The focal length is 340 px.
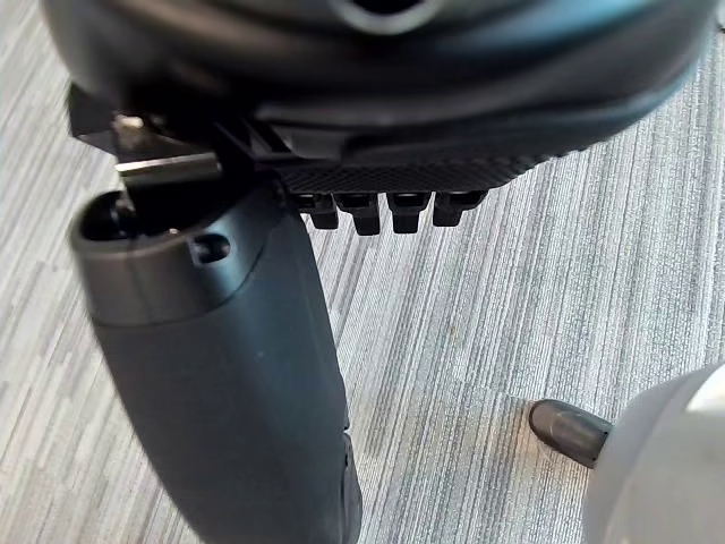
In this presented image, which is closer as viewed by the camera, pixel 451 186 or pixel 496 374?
pixel 451 186

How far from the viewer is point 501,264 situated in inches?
22.07

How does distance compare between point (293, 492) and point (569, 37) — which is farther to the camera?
point (293, 492)

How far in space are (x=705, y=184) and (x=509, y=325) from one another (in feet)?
1.162

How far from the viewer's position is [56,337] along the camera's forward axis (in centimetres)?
90.0

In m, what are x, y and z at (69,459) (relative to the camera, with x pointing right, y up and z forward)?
(-0.678, -0.412, 0.761)

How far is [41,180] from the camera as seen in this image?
1.175 metres

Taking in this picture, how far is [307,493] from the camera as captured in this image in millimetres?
62

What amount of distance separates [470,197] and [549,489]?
0.526 metres

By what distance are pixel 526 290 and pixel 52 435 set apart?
43.29 inches

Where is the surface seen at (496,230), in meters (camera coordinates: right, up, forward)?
(0.217, 0.080, 0.577)

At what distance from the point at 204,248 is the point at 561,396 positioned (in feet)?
1.849

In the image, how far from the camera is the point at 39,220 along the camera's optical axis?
43.52 inches

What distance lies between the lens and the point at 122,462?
704 millimetres

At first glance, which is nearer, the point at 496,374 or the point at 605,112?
the point at 605,112

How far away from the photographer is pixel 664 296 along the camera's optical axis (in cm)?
48.1

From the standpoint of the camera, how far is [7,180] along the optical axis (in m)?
1.282

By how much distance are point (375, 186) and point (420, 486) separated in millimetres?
563

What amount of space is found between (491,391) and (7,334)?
4.432 feet

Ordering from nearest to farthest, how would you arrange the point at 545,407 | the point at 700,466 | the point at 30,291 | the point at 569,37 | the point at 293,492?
the point at 569,37 < the point at 293,492 < the point at 700,466 < the point at 545,407 < the point at 30,291

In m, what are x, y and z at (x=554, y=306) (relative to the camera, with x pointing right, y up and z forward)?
(0.283, -0.044, 0.520)

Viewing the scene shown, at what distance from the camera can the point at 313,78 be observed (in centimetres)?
3.9

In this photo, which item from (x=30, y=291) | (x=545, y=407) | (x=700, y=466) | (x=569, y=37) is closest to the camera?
(x=569, y=37)
